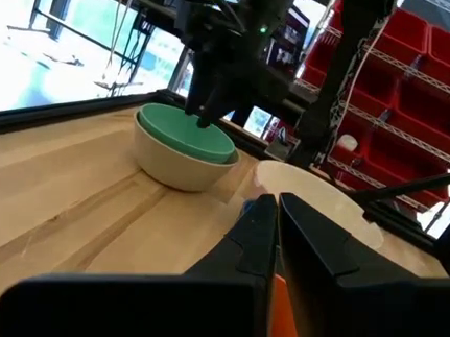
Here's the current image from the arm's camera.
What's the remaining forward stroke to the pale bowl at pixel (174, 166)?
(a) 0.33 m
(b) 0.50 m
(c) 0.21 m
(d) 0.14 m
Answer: a
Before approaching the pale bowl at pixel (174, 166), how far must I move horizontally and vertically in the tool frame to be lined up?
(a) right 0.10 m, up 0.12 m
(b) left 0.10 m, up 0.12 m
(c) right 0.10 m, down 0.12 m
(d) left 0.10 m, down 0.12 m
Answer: d
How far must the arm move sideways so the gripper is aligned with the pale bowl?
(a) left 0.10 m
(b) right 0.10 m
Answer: a
